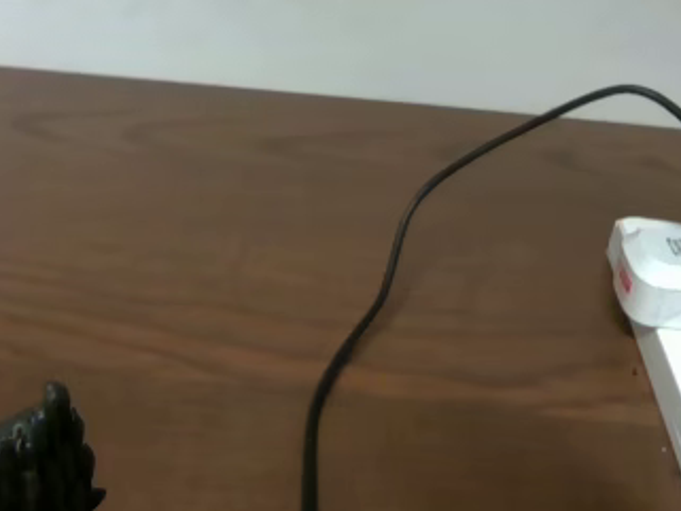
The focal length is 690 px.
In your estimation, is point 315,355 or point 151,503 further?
point 315,355

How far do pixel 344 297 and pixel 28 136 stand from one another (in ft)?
1.01

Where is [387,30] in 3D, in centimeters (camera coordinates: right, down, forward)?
(4.1, -19.2, 57.7)

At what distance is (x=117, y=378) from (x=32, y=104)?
34.9 cm

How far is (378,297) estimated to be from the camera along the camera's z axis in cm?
38.4

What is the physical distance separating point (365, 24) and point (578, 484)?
421mm

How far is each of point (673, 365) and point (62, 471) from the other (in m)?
0.29

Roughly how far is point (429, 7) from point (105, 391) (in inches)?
15.64

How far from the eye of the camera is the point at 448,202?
47.0cm

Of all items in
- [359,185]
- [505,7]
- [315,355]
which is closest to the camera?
[315,355]

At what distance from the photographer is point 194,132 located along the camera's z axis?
1.824ft

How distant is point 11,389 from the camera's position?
334 mm

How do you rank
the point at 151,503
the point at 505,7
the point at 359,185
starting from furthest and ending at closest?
the point at 505,7, the point at 359,185, the point at 151,503

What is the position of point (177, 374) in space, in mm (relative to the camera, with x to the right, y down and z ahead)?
(-76, 56, 340)

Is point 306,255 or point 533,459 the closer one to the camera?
point 533,459

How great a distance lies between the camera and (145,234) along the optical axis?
436mm

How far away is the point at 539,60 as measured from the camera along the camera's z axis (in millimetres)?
572

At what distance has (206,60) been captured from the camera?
0.62 m

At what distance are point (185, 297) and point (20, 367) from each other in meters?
0.08

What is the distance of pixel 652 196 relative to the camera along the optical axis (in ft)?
1.57

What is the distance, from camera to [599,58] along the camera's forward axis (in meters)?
0.56

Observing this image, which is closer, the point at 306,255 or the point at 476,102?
the point at 306,255

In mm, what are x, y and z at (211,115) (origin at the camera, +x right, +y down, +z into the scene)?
(-105, -117, 579)
